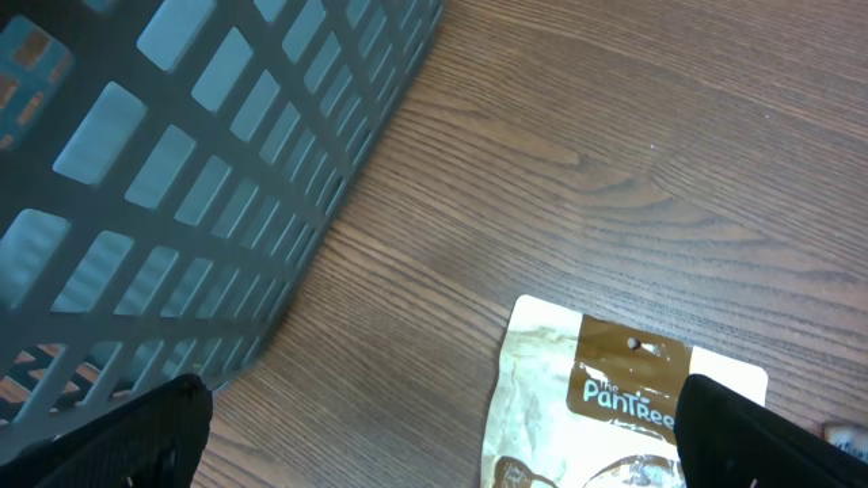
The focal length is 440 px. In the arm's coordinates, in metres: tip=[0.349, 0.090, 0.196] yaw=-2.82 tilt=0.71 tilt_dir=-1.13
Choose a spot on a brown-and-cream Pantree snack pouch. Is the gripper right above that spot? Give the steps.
Brown-and-cream Pantree snack pouch: at (594, 373)
Going straight down, the gripper lands at: (463, 372)
Gap right in the picture ≈ 0.079 m
Gap up in the picture ≈ 0.001 m
Picture right, in the arm's axes = (cos(yaw), sin(yaw)) = (cos(-2.82), sin(-2.82)) = (-0.949, -0.316)
Picture up, in the arm's axes = (-sin(yaw), cos(yaw)) = (0.316, -0.949)
Move = gap right × picture right + gap up × picture up = 0.079 × (-0.949, -0.316) + 0.001 × (0.316, -0.949) = (-0.075, -0.026) m
Target = tip + move = (0.349, 0.090) + (-0.075, -0.026) = (0.274, 0.064) m
Length of the move = √((-0.075)² + (-0.026)²) = 0.079 m
Lined up (within 0.02 m)? 0.079 ≥ 0.02, so no
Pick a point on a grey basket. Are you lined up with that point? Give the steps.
Grey basket: at (197, 110)
Going straight down, the gripper lands at: (463, 372)
Gap right in the picture ≈ -0.077 m
Gap up in the picture ≈ 0.084 m
Picture right, in the arm's axes = (cos(yaw), sin(yaw)) = (cos(-2.82), sin(-2.82)) = (-0.949, -0.316)
Picture up, in the arm's axes = (-sin(yaw), cos(yaw)) = (0.316, -0.949)
Move = gap right × picture right + gap up × picture up = -0.077 × (-0.949, -0.316) + 0.084 × (0.316, -0.949) = (0.100, -0.055) m
Target = tip + move = (0.349, 0.090) + (0.100, -0.055) = (0.449, 0.035) m
Length of the move = √(0.100² + (-0.055)²) = 0.114 m
Lined up (within 0.02 m)? 0.114 ≥ 0.02, so no
